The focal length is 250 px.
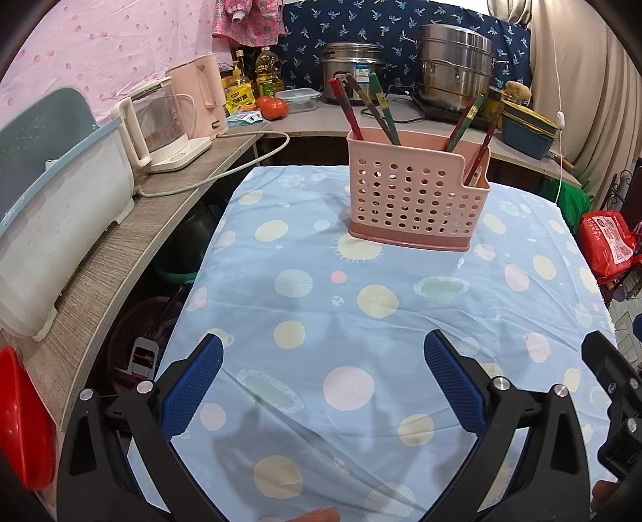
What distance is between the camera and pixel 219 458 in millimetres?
163

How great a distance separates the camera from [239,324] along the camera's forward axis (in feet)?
0.88

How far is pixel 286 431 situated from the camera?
18.5 cm

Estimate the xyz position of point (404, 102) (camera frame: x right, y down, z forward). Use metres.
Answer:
(0.350, -0.664, 0.840)

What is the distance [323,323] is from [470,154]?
0.946 feet

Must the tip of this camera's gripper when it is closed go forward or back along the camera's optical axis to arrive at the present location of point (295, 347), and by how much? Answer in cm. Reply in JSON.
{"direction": "forward", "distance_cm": 11.4}

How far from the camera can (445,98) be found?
2.016 ft

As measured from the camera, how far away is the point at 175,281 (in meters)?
0.54

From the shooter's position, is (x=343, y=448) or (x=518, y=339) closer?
(x=343, y=448)

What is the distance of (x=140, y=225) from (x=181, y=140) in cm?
26.0

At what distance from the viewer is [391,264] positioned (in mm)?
310

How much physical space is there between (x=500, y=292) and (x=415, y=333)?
0.14 meters

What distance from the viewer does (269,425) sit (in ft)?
0.62

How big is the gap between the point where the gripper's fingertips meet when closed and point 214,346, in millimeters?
58

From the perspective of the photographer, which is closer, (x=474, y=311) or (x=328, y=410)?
(x=328, y=410)

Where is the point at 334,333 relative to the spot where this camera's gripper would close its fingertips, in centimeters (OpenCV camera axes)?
(1.4, 4.2, 12.2)

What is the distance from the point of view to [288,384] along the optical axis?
218 mm

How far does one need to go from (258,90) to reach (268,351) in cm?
97.5

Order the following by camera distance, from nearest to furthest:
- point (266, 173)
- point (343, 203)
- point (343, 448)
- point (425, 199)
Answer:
point (343, 448)
point (425, 199)
point (343, 203)
point (266, 173)

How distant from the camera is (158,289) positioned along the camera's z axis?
1.866 feet

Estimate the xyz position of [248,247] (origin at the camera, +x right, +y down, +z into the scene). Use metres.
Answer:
(-0.107, -0.020, 0.354)

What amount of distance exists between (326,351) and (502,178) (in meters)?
0.84

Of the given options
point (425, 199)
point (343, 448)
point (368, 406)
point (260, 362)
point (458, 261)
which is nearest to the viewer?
point (343, 448)

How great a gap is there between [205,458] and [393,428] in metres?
0.18

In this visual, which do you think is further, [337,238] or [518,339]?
[337,238]

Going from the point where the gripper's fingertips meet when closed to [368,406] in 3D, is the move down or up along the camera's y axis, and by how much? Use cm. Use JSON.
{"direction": "down", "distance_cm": 10.0}

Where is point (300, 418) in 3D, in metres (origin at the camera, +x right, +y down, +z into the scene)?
(-0.019, 0.145, 0.193)
